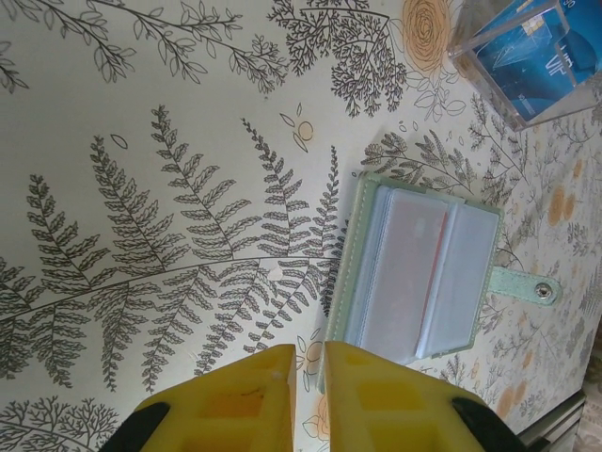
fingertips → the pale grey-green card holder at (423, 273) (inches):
4.9
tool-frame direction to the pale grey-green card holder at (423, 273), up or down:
down
